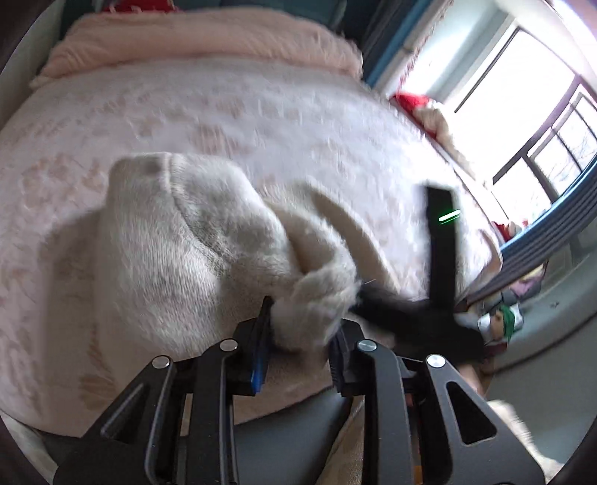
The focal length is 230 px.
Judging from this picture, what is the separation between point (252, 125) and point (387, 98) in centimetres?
179.2

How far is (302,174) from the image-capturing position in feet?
1.287

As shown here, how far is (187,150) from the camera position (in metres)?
0.322

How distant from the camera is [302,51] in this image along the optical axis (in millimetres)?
878

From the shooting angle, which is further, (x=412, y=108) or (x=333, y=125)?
(x=412, y=108)

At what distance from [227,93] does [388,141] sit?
0.528 meters

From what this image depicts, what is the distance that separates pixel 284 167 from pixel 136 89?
473mm

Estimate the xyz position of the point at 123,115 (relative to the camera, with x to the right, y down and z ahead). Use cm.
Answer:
(-35.4, -26.4, 31.8)

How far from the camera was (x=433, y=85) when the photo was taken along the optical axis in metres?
1.563

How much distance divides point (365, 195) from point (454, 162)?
4.897ft

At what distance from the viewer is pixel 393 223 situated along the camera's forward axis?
42.1 cm

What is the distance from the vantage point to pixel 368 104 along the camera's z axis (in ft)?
2.892

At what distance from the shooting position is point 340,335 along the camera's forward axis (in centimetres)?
8.6

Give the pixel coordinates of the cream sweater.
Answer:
(179, 239)

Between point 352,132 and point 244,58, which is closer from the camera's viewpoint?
point 352,132

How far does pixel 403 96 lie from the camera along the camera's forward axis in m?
1.477

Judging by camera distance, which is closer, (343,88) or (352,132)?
(352,132)

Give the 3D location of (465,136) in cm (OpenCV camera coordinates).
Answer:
(134.3, -86.5, 133.3)
